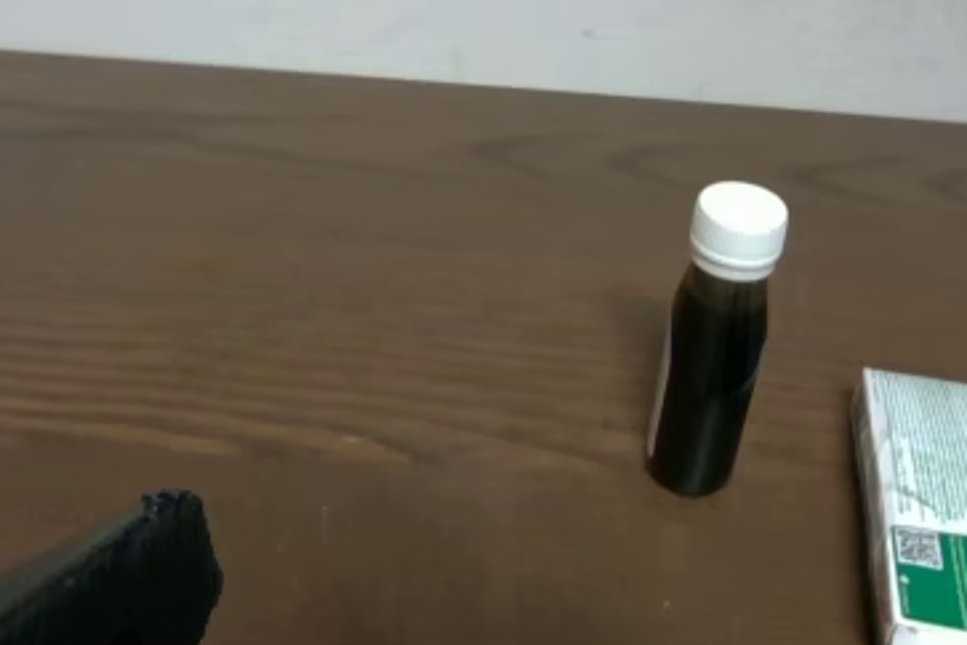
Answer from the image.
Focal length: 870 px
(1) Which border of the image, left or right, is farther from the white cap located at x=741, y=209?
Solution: Left
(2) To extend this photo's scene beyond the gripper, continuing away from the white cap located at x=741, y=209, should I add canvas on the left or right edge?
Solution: Left
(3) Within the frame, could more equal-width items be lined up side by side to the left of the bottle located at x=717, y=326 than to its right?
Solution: Yes
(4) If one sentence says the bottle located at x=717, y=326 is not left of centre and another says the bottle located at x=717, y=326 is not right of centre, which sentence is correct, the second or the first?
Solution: The first
